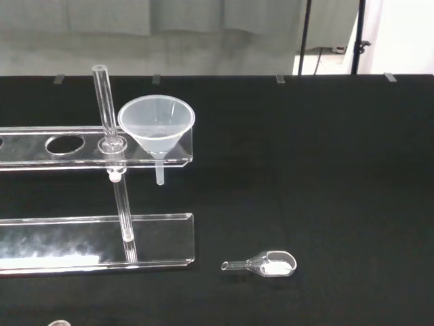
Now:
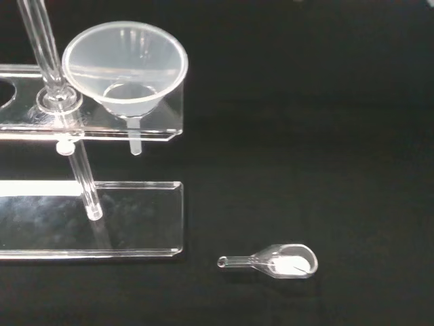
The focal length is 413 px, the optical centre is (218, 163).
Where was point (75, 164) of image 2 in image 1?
[118, 193]
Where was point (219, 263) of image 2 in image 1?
[222, 267]
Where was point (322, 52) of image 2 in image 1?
[299, 119]
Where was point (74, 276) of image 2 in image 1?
[114, 280]
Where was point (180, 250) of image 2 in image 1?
[192, 259]
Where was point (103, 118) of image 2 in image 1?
[140, 154]
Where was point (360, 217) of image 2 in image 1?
[330, 234]
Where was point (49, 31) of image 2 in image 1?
[111, 100]
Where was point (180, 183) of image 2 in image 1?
[191, 214]
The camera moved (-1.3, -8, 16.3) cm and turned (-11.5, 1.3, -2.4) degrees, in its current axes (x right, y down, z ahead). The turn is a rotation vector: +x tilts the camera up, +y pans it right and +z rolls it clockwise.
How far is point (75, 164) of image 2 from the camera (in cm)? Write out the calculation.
In image 1: (118, 193)
Lens distortion: small
With the camera's turn undone = (118, 193) rotated by (11.5, -1.3, 2.4) degrees = (108, 105)
Disparity in y = 105 - 164 = -59 px
Pixels from centre = 105 - 163 = -58 px
Depth = (focal length * move down - pixels from centre * move ahead) / disparity = (413 * (-8) - (-58) * 16.3) / (-59) = (-3304 - (-945.4)) / (-59) = -2358.6 / (-59) = 40.0 cm
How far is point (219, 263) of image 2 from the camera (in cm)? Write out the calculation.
In image 1: (222, 267)
Lens distortion: small
With the camera's turn undone = (222, 267) rotated by (11.5, -1.3, 2.4) degrees = (210, 182)
Disparity in y = 182 - 263 = -81 px
Pixels from centre = 182 - 163 = 19 px
Depth = (focal length * move down - pixels from centre * move ahead) / disparity = (413 * (-8) - 19 * 16.3) / (-81) = (-3304 - 309.7) / (-81) = -3613.7 / (-81) = 44.6 cm
